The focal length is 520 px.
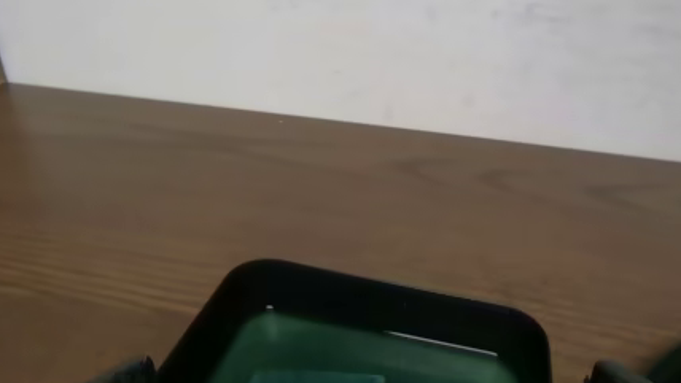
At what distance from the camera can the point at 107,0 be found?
608 mm

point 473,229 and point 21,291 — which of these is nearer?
point 21,291

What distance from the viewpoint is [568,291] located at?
1.195 feet

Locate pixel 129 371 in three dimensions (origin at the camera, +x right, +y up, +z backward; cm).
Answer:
(-3.5, -3.0, -8.8)

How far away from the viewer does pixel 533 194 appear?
1.589ft

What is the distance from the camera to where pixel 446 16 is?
52.9cm

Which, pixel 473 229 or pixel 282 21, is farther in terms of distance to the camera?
pixel 282 21

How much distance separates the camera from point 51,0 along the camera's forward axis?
0.622 metres

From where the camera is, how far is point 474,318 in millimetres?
301

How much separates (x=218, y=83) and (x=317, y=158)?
17.7 cm

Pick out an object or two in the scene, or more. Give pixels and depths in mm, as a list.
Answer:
- dark-green rectangular tray (529, 379): 281 mm

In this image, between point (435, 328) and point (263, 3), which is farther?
point (263, 3)

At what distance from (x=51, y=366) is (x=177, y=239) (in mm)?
130

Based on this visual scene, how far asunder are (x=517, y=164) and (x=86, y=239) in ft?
1.346

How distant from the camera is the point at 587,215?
456 millimetres

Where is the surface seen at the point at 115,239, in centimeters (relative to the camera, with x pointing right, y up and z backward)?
(-17.1, -3.7, -40.6)

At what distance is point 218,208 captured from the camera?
1.462ft

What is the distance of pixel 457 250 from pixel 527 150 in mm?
222
